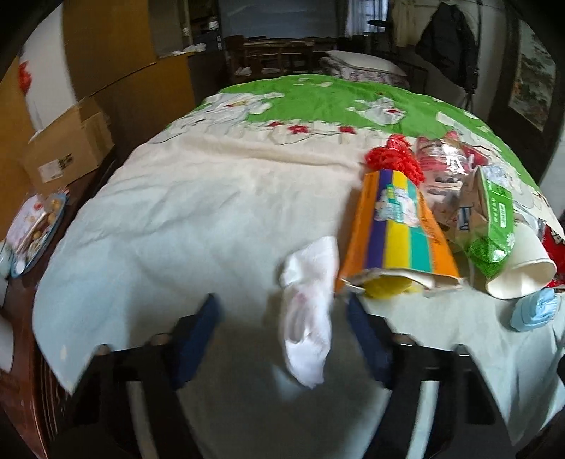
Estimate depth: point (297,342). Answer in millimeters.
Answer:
105
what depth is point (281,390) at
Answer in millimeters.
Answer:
97
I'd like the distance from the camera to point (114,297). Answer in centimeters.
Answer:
12.7
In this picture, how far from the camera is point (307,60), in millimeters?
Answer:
1766
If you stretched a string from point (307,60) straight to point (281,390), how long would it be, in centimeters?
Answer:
264.1
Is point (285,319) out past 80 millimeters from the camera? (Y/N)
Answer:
Y.
